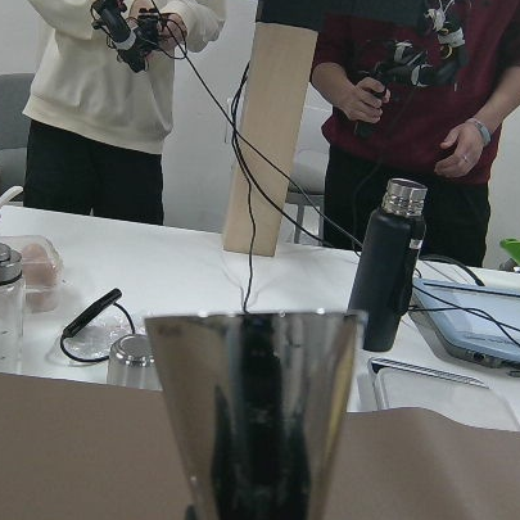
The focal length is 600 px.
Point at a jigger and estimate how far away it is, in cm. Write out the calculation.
Location: (254, 381)
Edges: (170, 416), (342, 416)
Size in the image = 342 - 170 = 172 px
True size ≈ 3.7 cm
Distance = focal length × true size / size in the image = 600 × 3.7 / 172 = 12.9 cm
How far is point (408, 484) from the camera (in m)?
0.40
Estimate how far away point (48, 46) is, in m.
1.41
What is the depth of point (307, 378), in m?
0.12
